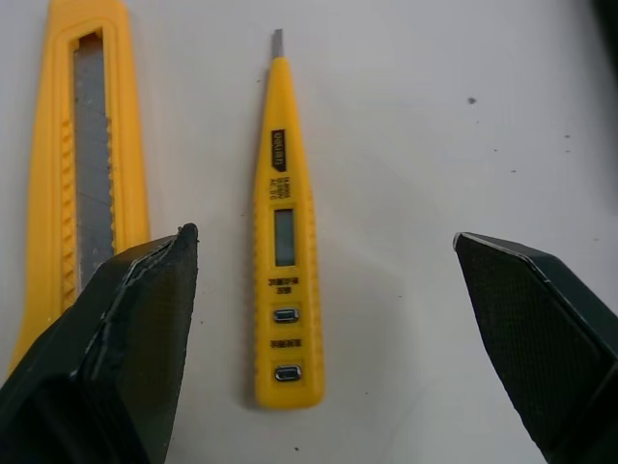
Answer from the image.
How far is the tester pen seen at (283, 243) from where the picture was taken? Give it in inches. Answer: 4.4
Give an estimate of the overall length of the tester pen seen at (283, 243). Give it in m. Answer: 0.112
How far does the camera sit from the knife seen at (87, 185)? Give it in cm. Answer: 11.8
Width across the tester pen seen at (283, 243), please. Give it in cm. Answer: 1.8
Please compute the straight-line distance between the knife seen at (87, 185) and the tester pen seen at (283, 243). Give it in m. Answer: 0.065
